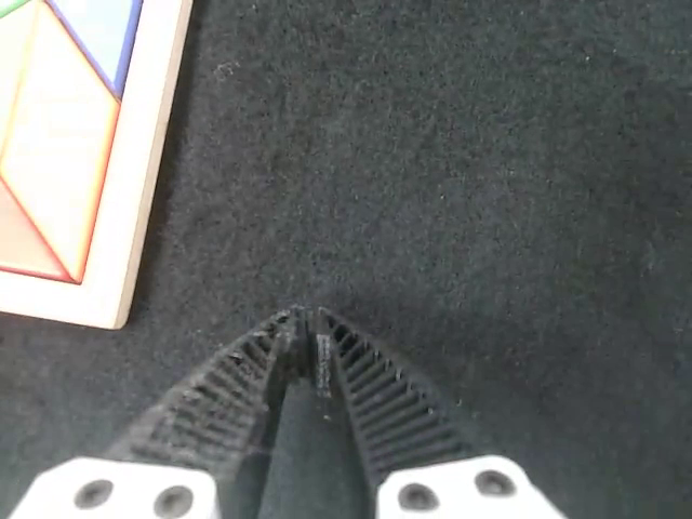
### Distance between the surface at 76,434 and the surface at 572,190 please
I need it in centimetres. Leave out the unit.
15.3

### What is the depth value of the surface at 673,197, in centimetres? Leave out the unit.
14.7

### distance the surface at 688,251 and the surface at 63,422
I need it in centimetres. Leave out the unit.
18.2

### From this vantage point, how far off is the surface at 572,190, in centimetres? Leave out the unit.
14.5

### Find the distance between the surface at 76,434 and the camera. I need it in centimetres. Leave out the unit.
12.9

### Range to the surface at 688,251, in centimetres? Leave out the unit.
14.6

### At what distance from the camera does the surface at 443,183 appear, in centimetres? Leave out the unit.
14.3

